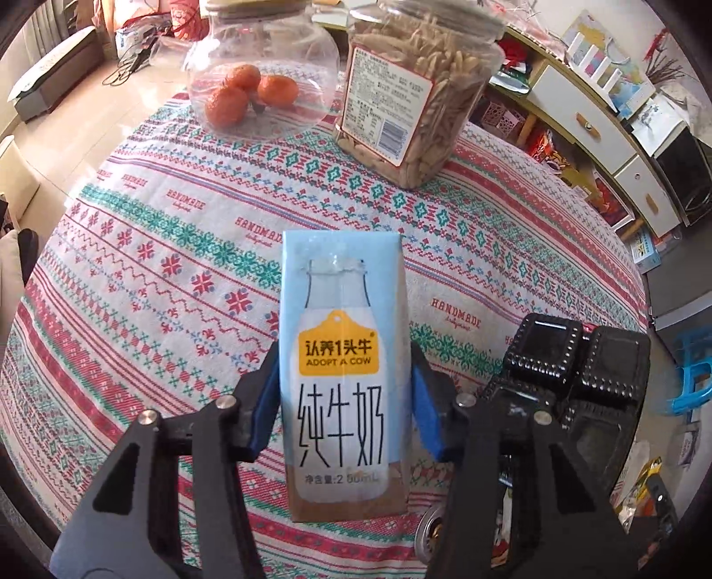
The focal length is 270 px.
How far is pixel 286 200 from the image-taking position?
0.604 feet

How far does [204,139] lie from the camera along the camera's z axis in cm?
19.8

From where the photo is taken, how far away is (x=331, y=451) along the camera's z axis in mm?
78

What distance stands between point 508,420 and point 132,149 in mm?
342

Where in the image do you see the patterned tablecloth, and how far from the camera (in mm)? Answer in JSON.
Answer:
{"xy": [156, 267], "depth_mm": 153}

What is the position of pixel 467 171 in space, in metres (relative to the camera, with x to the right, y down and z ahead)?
(0.114, -0.100, 0.220)

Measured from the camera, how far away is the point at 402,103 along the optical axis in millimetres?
139

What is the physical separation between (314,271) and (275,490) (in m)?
0.13

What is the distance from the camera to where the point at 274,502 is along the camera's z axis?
0.12 metres

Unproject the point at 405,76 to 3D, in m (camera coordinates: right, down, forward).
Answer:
(0.035, -0.116, 0.121)

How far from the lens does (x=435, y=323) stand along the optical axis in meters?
0.17

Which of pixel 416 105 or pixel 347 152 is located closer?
pixel 416 105

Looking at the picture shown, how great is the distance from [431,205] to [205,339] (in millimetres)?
184

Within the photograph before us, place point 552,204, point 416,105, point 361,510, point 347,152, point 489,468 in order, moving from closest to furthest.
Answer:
point 489,468 → point 361,510 → point 416,105 → point 347,152 → point 552,204

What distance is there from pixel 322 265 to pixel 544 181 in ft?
1.02

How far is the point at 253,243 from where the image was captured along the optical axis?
0.17 metres

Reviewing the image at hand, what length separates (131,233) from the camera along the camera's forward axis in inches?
6.25

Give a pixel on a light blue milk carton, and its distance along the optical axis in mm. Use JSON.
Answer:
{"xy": [341, 352], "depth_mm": 89}

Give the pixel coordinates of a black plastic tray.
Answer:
(574,370)

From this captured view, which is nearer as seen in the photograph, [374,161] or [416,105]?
[416,105]
